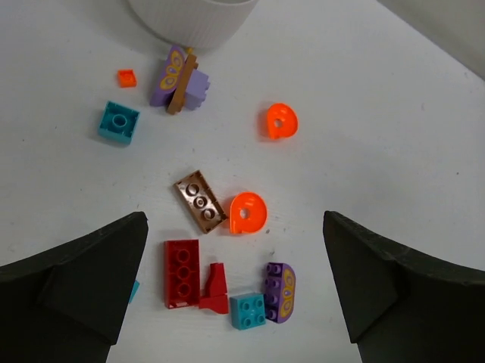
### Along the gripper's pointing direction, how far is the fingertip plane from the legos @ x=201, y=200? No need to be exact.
around 4 in

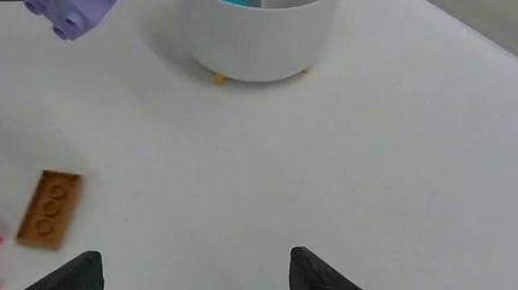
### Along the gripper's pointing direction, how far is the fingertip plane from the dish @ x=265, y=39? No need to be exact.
around 11 in

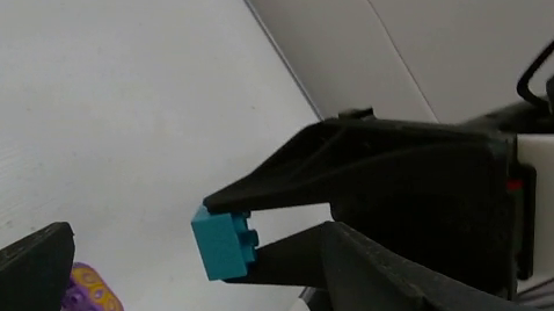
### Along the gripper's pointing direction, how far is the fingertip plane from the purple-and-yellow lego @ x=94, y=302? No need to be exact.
around 2 in

